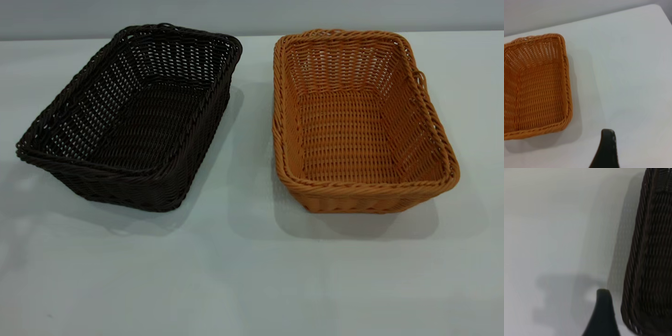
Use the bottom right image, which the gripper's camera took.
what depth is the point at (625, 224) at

43.9 centimeters.

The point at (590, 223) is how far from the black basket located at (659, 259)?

15.0 centimeters.

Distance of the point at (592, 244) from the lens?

42.8 centimeters.

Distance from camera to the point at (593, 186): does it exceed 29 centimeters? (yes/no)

Yes.

